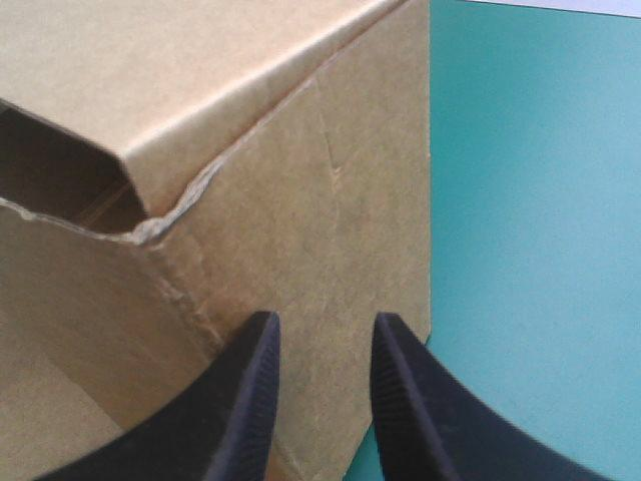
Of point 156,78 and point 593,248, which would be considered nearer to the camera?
point 156,78

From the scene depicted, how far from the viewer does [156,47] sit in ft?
0.365

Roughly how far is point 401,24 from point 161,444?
0.374 ft

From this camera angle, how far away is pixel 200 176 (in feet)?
0.305

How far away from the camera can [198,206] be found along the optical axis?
0.305 ft

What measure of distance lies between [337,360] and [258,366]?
0.284 feet

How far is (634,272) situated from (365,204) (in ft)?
0.593

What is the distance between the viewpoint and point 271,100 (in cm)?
10.3

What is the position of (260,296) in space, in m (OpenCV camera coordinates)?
(-0.014, 0.019, 0.120)

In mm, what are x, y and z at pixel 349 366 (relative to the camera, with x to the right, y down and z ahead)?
(11, 56, 185)

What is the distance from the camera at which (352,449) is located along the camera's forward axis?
0.224m

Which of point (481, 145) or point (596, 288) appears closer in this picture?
point (596, 288)

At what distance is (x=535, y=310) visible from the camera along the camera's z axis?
0.832 ft

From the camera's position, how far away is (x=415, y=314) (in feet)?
0.764

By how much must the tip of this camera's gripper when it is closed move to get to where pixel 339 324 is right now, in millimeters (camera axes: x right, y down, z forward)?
(5, 4, 43)

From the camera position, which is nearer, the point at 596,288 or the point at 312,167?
the point at 312,167

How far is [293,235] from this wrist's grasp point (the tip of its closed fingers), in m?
0.029

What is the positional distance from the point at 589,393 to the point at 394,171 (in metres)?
0.151

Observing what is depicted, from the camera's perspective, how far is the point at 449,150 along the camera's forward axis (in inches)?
12.92

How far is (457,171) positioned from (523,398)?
14.2 centimetres

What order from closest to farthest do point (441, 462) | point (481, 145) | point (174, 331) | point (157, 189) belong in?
point (441, 462)
point (157, 189)
point (174, 331)
point (481, 145)

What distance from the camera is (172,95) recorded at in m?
0.093

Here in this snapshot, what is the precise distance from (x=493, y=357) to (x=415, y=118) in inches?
5.54

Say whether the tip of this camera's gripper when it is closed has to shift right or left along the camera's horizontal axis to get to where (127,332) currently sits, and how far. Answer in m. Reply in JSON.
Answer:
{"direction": "left", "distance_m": 0.051}

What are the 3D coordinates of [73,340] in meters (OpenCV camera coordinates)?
(-0.083, 0.042, 0.170)

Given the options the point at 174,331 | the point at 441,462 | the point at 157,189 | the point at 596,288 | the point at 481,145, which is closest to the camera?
the point at 441,462

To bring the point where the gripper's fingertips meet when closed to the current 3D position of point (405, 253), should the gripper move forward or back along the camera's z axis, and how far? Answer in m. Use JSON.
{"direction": "forward", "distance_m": 0.073}
